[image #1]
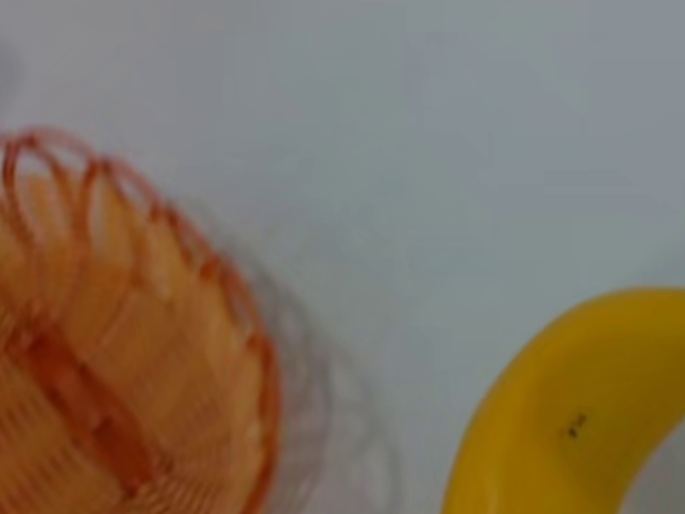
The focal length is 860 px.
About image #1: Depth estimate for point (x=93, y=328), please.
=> 11.9 inches
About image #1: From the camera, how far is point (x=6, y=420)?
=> 11.4 inches
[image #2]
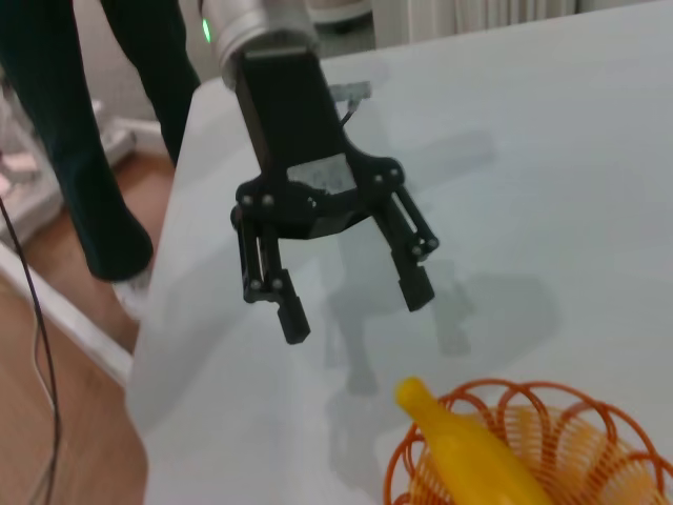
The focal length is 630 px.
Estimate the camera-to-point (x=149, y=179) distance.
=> 79.8 inches
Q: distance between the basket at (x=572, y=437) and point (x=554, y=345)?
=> 3.1 inches
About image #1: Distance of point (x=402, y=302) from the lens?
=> 11.4 inches
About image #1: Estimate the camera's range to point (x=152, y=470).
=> 10.8 inches
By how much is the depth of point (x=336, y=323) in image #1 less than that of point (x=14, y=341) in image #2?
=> 49.6 inches
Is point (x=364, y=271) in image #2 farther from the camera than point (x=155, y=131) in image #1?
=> Yes
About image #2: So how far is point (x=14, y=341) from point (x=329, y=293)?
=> 54.2 inches
